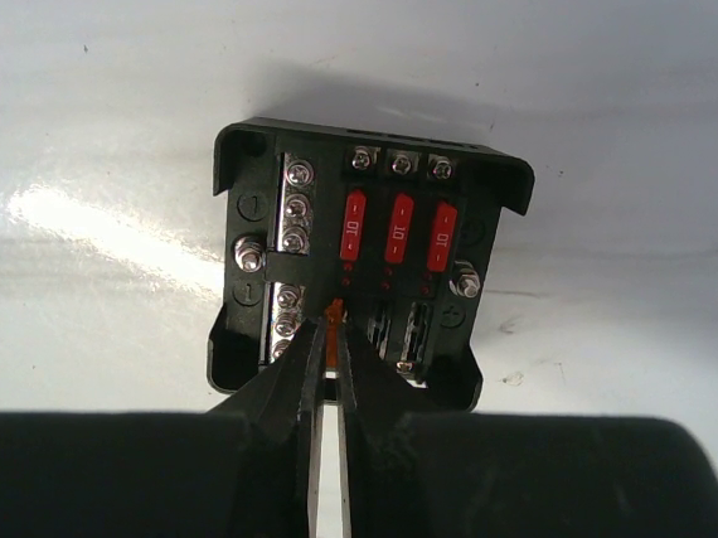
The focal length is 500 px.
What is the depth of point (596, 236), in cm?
17.5
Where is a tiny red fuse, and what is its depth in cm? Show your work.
Position in the image: (444, 223)
Endpoints: (434, 272), (448, 204)
Size in the image = √((448 - 434)² + (272 - 204)²) = 69 px
Real size ≈ 2.1 cm
Depth = focal length · real size / size in the image = 500 · 2.1 / 69 = 15.2 cm
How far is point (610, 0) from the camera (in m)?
0.15
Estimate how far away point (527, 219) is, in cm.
17.2
